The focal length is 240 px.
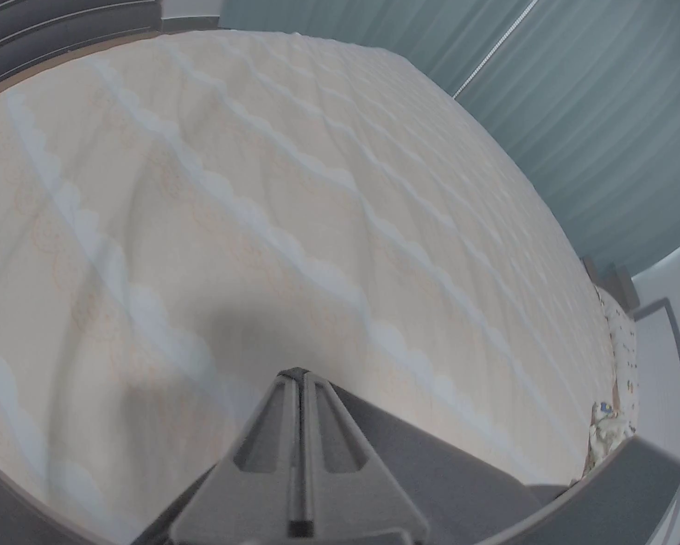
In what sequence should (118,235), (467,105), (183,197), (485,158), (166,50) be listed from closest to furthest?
(118,235) → (183,197) → (166,50) → (485,158) → (467,105)

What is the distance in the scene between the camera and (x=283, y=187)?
14.6 centimetres

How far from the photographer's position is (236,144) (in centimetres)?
14.0

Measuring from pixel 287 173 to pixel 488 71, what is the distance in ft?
4.552

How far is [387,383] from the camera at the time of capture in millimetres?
128

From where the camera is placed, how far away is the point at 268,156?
0.496ft

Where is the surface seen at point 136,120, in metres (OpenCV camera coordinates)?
(-0.128, -0.099, 0.102)

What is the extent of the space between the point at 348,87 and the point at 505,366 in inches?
15.07

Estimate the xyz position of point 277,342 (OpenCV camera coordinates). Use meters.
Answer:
(-0.028, 0.033, 0.106)

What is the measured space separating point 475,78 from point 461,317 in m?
1.357

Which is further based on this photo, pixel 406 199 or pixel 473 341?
pixel 406 199

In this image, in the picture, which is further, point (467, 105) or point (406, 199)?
point (467, 105)

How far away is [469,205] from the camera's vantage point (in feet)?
0.962

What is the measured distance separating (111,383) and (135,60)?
0.838 feet

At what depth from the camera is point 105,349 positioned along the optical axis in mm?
65

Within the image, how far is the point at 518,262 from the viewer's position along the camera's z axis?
31.8 cm

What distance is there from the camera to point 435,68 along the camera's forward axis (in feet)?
3.170

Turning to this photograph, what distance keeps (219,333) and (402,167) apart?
0.231 metres

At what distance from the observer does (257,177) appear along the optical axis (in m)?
0.139

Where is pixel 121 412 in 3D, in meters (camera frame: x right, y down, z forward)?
(-0.079, 0.056, 0.060)

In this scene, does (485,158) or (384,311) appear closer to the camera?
(384,311)

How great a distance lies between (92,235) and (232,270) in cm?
7.2

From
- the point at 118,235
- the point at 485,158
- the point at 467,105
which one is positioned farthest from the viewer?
the point at 467,105
